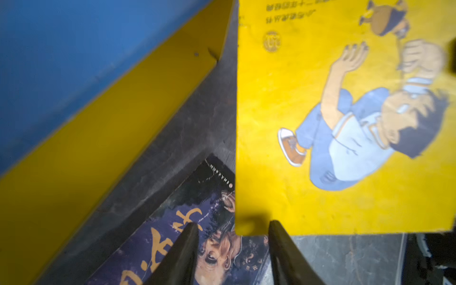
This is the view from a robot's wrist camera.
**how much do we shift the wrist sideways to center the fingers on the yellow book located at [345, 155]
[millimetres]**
69mm right

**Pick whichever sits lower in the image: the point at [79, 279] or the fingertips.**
the point at [79, 279]

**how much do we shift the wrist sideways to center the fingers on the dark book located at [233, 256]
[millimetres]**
5mm right

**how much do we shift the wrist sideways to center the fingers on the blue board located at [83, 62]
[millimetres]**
94mm left

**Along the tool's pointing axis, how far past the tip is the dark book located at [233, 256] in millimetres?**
about 53mm

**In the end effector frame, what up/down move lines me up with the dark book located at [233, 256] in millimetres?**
117mm down

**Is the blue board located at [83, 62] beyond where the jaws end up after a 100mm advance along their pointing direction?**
no

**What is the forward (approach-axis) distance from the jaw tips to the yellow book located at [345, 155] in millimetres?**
about 19mm

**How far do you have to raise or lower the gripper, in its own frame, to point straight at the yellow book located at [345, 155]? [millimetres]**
37mm up

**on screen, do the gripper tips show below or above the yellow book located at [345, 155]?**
below

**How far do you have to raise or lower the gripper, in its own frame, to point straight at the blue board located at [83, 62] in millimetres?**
83mm up

